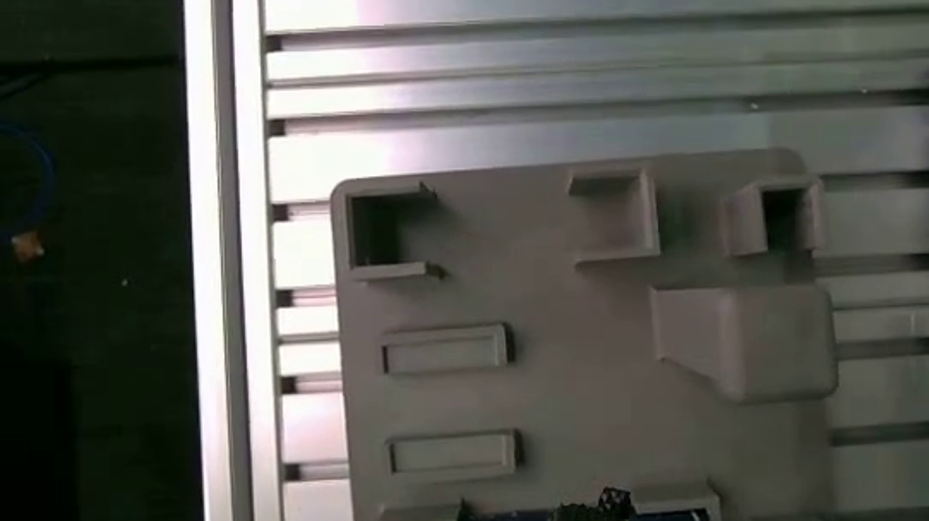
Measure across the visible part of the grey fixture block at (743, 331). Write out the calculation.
Physical span ~ 2.9 cm
Opposite edges: (742, 286), (747, 401)
Span in pixels = sqrt((747 - 742)**2 + (401 - 286)**2) = 115 px
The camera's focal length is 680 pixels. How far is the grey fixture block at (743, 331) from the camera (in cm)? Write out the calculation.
Distance = focal length * physical span / span in pixels = 680 * 2.9 / 115 = 17.1 cm
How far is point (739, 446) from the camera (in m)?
0.307
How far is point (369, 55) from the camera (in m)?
0.315
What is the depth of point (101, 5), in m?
1.122
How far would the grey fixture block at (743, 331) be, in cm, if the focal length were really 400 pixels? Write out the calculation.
Distance = focal length * physical span / span in pixels = 400 * 2.9 / 115 = 10.1 cm
